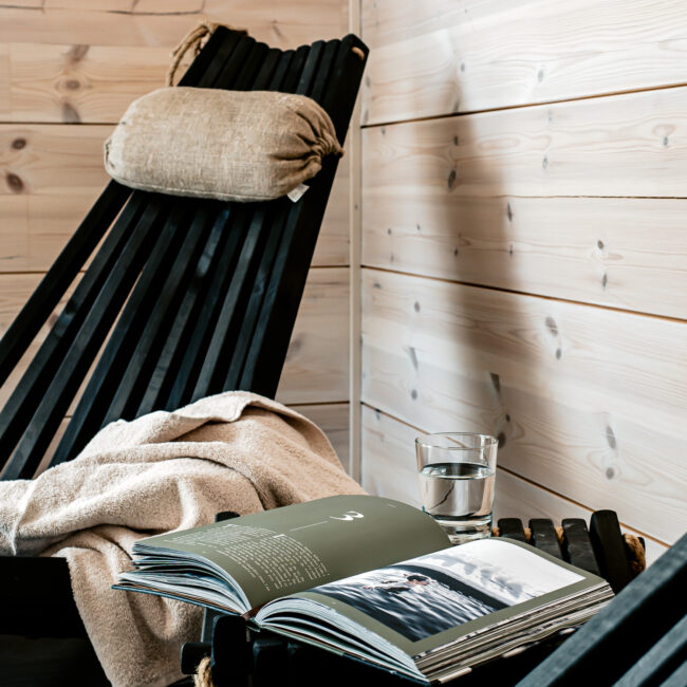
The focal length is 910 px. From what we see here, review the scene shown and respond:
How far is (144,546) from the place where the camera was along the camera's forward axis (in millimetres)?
702

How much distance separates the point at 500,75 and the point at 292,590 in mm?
1006

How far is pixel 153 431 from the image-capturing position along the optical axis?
1.09 m

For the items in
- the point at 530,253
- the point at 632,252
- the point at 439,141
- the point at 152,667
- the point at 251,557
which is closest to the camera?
the point at 251,557

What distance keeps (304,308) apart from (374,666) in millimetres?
1525

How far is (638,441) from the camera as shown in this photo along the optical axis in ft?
3.70

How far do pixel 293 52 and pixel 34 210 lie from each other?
2.06ft

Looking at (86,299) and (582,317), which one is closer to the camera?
(582,317)

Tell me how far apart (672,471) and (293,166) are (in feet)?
2.41

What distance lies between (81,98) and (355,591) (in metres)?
1.54

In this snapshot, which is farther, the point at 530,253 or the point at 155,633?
the point at 530,253

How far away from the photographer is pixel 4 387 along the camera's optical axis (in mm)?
1881

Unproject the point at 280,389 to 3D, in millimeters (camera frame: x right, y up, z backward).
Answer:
(-141, -103, -2035)

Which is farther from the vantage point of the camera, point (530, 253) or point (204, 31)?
point (204, 31)

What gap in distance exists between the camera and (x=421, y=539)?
0.74 meters

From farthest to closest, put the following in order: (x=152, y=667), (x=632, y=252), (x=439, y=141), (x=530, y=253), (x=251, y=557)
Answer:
(x=439, y=141) → (x=530, y=253) → (x=632, y=252) → (x=152, y=667) → (x=251, y=557)

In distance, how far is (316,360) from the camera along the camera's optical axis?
2053 millimetres

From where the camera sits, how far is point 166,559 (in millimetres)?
688

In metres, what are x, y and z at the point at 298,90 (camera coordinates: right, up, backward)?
(-0.08, 0.45, -1.61)

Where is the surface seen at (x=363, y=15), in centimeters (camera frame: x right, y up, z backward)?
(4, 71, -196)

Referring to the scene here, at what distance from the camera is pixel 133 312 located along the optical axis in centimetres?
145

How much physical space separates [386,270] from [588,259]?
73 centimetres

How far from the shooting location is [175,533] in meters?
0.74
